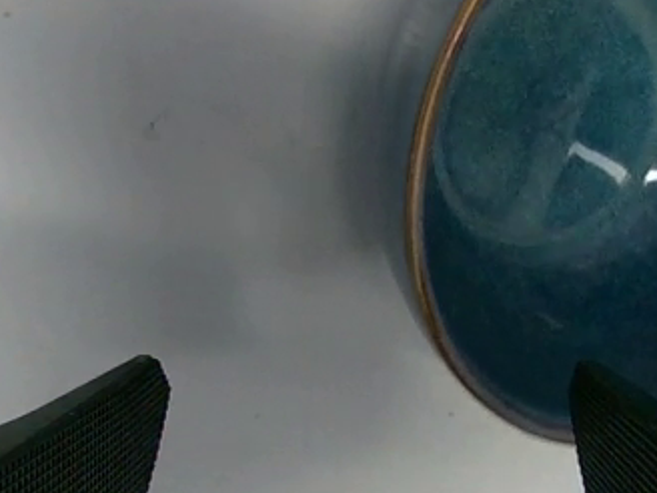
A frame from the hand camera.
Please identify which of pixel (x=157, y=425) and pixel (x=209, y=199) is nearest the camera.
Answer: Pixel (x=157, y=425).
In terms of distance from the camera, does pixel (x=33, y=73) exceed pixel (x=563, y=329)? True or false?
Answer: False.
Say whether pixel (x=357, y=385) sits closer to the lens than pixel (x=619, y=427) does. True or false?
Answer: False.
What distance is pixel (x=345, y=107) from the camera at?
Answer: About 0.205 m.
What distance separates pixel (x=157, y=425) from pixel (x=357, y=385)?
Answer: About 0.096 m.
